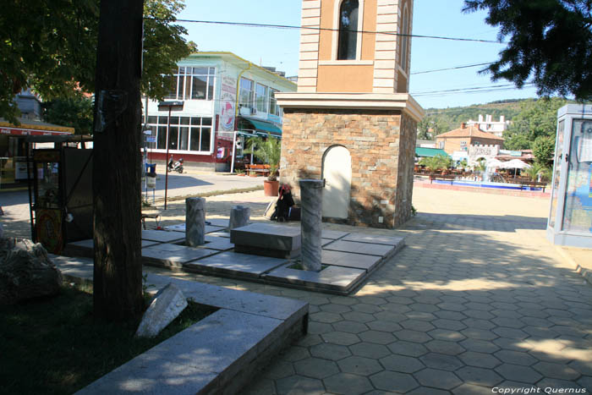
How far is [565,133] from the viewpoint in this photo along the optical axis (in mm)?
9594

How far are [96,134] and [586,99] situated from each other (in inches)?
172

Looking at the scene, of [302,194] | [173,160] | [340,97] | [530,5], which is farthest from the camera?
[173,160]

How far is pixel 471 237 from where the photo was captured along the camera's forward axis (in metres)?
10.6

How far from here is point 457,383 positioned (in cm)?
331

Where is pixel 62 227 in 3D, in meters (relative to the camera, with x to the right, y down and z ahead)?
(-3.47, 0.45, 6.47)

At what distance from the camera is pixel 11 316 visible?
12.2 feet

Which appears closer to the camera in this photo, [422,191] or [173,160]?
[422,191]

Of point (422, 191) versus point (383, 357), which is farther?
point (422, 191)

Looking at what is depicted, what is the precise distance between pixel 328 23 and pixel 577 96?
27.9 feet

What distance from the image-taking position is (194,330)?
133 inches

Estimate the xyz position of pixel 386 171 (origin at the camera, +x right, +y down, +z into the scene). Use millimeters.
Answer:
(2271, -655, 10898)

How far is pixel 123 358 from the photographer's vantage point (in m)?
3.04

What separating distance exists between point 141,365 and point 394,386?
1815 mm

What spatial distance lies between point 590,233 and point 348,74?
22.0 feet

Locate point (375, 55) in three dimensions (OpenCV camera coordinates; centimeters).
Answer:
(200, -359, 1102)

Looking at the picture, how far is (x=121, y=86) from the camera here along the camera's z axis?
348 centimetres

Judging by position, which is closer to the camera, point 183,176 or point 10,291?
point 10,291

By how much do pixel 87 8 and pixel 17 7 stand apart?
0.78m

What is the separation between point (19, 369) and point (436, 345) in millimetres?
3341

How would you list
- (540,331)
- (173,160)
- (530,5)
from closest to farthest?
(530,5) < (540,331) < (173,160)

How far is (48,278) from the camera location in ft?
13.6

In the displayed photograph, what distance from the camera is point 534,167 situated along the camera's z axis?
1277 inches
